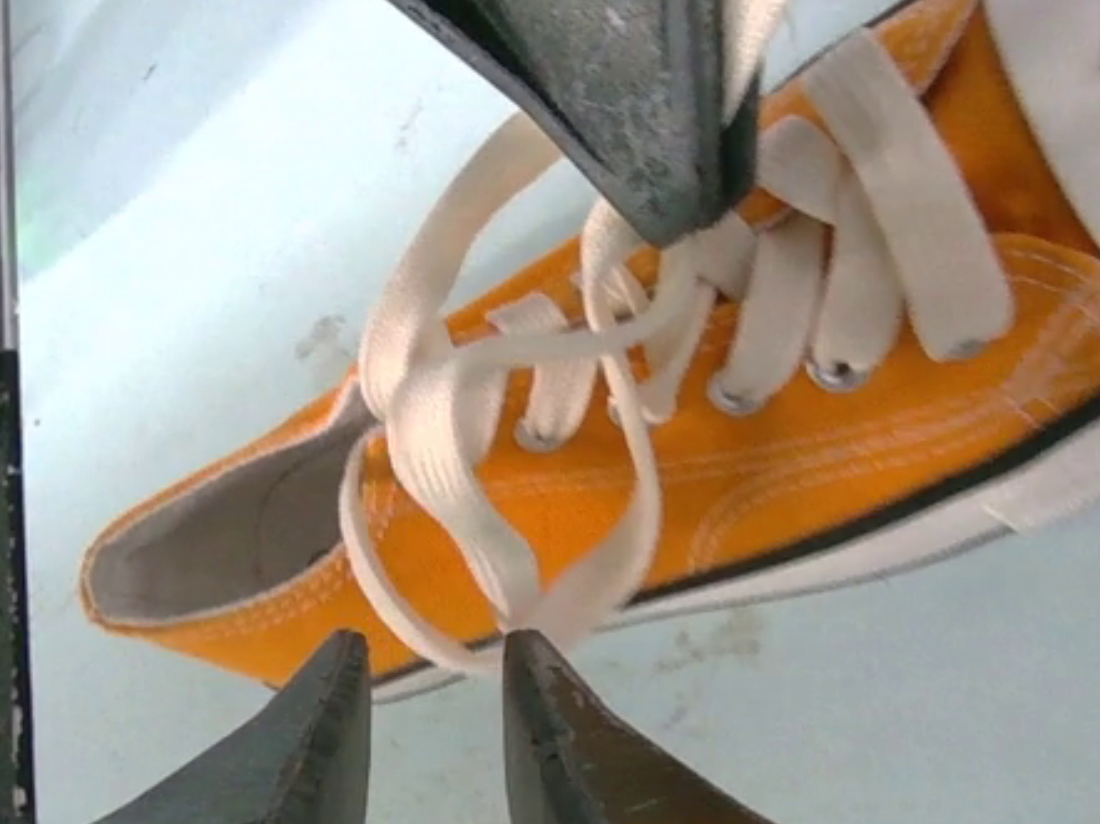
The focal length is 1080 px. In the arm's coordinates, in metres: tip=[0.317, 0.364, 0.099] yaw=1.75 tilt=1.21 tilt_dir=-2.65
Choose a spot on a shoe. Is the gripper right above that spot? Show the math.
Shoe: at (1039, 245)
Going straight down, the gripper lands at: (724, 680)
Offset right in the image ≈ 0.073 m
Offset up in the image ≈ 0.055 m
Image right, in the arm's axes = (cos(yaw), sin(yaw)) = (cos(1.75), sin(1.75)) = (-0.178, 0.984)
Image up, in the arm's axes = (-sin(yaw), cos(yaw)) = (-0.984, -0.178)
Move = offset right × image right + offset up × image up = 0.073 × (-0.178, 0.984) + 0.055 × (-0.984, -0.178) = (-0.067, 0.062) m
New position = tip + move = (0.317, 0.364) + (-0.067, 0.062) = (0.250, 0.426) m
Distance to move = √((-0.067)² + 0.062²) = 0.091 m
Lined up (within 0.02 m)? 0.091 ≥ 0.02, so no
